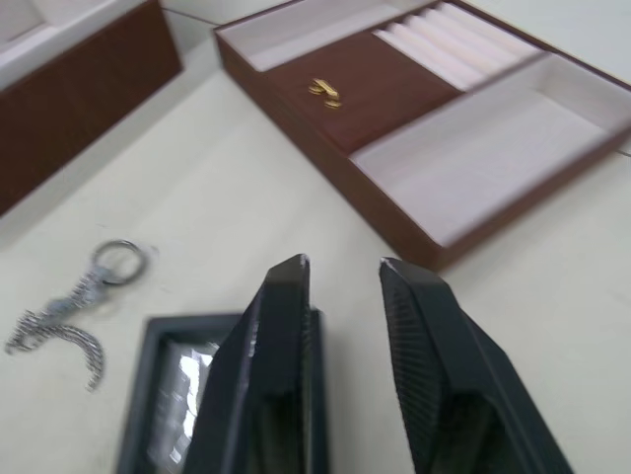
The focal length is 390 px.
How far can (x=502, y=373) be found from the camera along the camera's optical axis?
0.063m

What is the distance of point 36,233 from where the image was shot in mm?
195

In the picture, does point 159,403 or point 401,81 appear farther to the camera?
point 401,81

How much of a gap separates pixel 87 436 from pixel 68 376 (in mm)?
26

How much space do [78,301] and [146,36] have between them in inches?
6.63

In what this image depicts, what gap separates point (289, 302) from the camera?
0.074 meters

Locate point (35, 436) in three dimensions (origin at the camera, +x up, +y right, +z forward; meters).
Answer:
(-0.072, -0.101, 0.139)

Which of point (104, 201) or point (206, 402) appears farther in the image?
point (104, 201)

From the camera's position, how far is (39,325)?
16.4 centimetres

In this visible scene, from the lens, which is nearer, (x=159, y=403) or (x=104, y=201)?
(x=159, y=403)

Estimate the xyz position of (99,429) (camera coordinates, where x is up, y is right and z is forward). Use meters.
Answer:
(-0.070, -0.078, 0.139)

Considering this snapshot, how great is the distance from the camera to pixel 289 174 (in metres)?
0.211

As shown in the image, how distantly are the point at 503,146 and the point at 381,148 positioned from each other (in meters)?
0.079

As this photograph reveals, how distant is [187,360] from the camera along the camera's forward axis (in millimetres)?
146

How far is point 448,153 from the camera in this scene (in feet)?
0.704

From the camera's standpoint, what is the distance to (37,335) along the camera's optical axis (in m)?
0.162

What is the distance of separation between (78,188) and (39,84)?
5.5cm

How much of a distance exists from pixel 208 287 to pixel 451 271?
0.108 metres

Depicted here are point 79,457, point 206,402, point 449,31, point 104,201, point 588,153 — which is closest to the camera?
point 206,402

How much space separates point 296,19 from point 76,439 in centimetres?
27.5

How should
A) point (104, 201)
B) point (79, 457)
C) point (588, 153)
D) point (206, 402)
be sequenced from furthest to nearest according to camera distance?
point (104, 201) > point (588, 153) > point (79, 457) > point (206, 402)

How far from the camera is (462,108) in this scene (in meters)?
0.207

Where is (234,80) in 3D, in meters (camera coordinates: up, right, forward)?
(0.106, -0.054, 0.261)
